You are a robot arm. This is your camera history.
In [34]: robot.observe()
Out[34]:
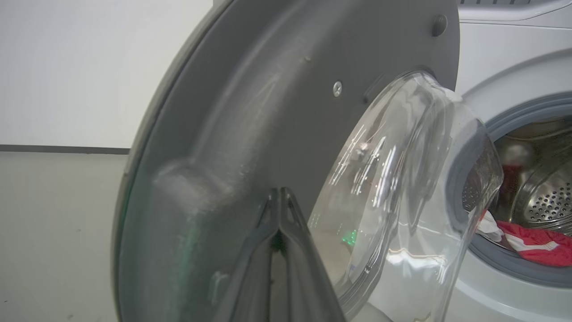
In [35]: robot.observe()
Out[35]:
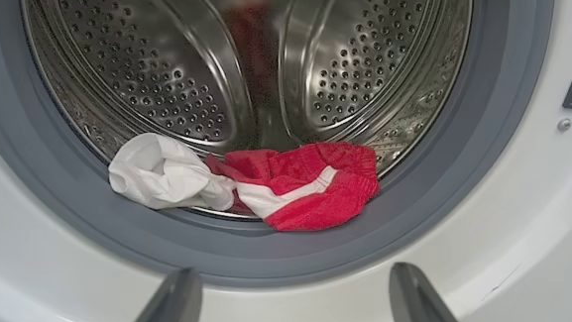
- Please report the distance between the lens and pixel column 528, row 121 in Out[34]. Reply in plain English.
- The camera is separated from pixel column 528, row 121 in Out[34] by 0.344 metres.
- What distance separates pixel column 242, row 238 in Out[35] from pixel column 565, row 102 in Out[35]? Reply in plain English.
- Pixel column 242, row 238 in Out[35] and pixel column 565, row 102 in Out[35] sit about 0.241 metres from each other.
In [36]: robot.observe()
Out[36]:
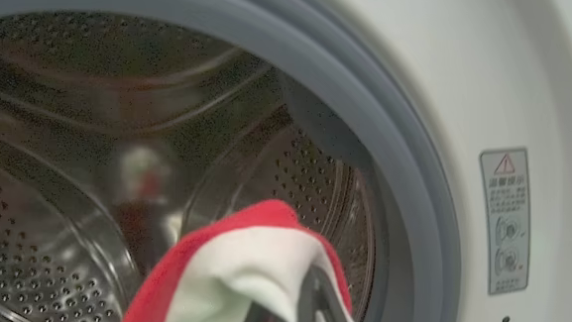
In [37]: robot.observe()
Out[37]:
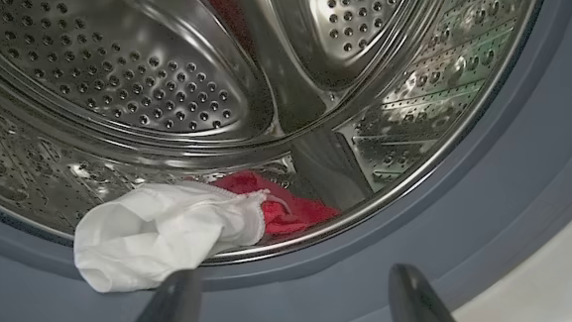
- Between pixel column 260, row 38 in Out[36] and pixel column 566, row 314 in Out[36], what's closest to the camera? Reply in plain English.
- For pixel column 260, row 38 in Out[36] versus pixel column 566, row 314 in Out[36], closer to the camera is pixel column 260, row 38 in Out[36].
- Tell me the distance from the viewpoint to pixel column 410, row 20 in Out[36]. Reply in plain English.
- Along the camera's viewing axis, pixel column 410, row 20 in Out[36] is 0.192 metres out.
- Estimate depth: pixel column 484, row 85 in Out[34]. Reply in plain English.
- Relative to the camera, pixel column 484, row 85 in Out[34] sits at a depth of 0.384 metres.
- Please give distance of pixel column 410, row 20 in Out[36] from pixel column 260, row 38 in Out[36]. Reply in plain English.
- Pixel column 260, row 38 in Out[36] lies at a distance from pixel column 410, row 20 in Out[36] of about 0.059 metres.
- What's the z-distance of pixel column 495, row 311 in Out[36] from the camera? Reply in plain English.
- The depth of pixel column 495, row 311 in Out[36] is 0.237 metres.
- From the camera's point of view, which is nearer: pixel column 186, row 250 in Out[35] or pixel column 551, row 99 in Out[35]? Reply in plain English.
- Looking at pixel column 186, row 250 in Out[35] and pixel column 551, row 99 in Out[35], what sits nearer the lens is pixel column 551, row 99 in Out[35].
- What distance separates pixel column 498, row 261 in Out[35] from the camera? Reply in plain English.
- Pixel column 498, row 261 in Out[35] appears at a camera distance of 0.355 metres.
